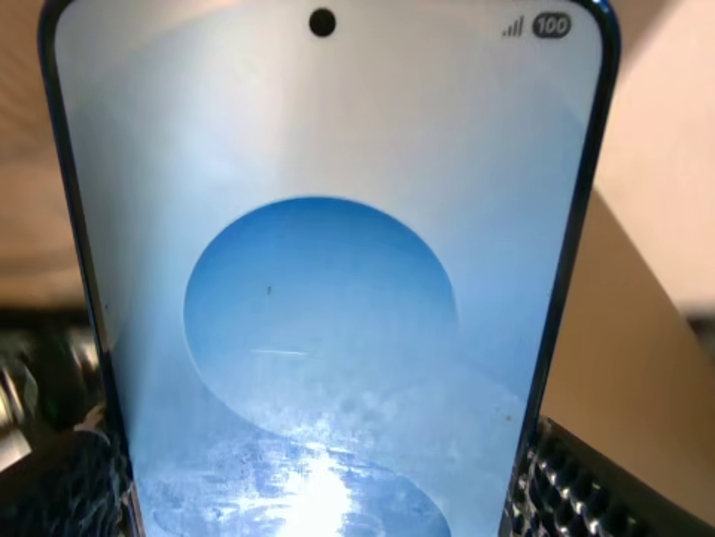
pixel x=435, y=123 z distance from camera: 6.7 centimetres
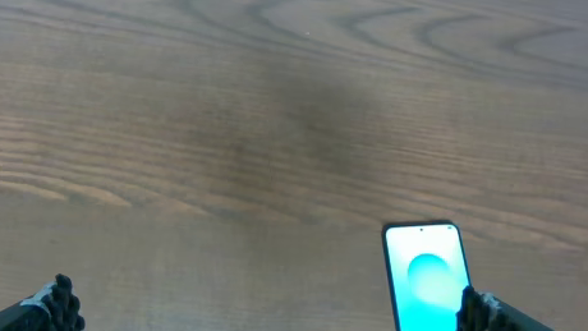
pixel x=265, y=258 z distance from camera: 38.5 centimetres
